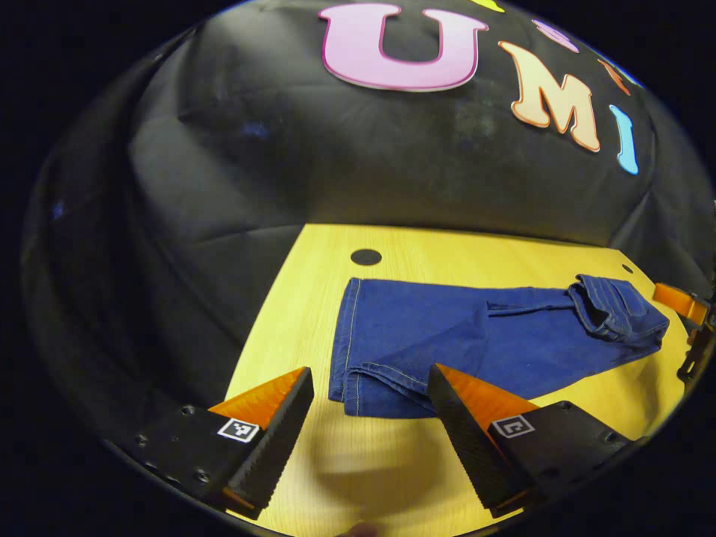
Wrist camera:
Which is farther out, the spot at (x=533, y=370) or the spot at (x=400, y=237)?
The spot at (x=400, y=237).
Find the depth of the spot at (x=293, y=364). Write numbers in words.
Nine inches.
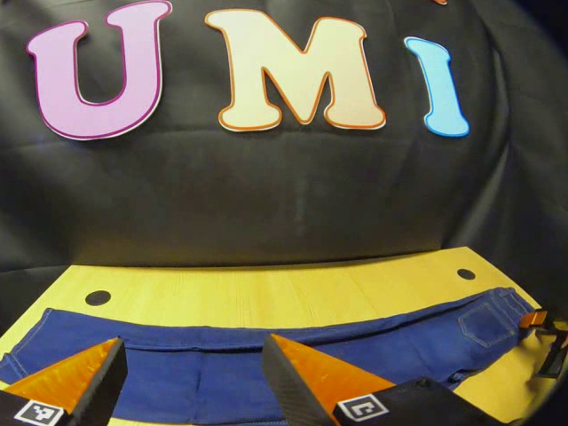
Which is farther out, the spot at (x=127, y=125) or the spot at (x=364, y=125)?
The spot at (x=364, y=125).
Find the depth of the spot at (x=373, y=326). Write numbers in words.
Eighteen inches.
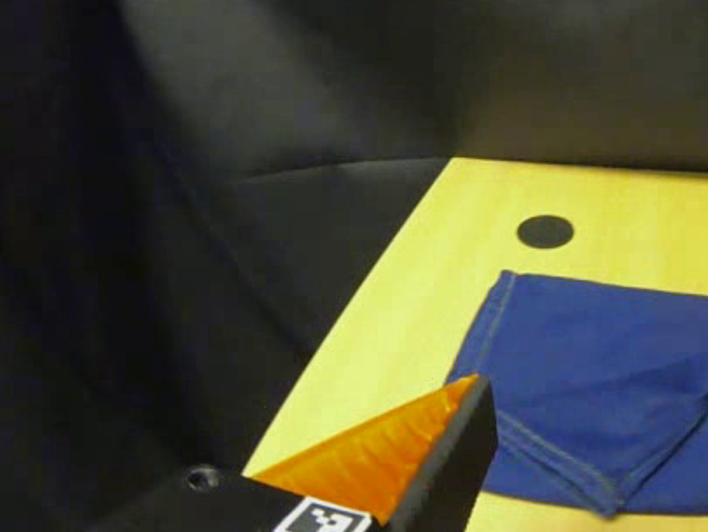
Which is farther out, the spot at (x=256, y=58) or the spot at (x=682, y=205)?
The spot at (x=256, y=58).
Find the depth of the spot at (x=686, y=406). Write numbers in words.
Twelve inches.
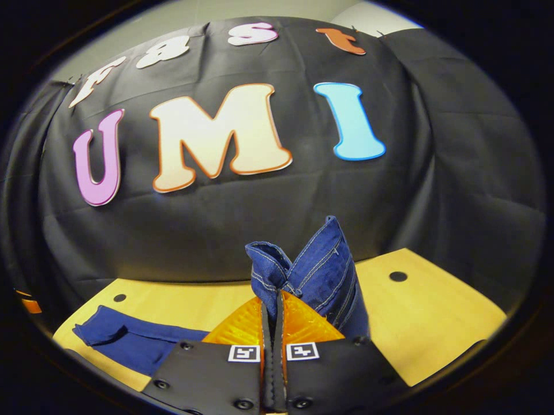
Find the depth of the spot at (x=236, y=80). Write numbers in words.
Seventeen inches.
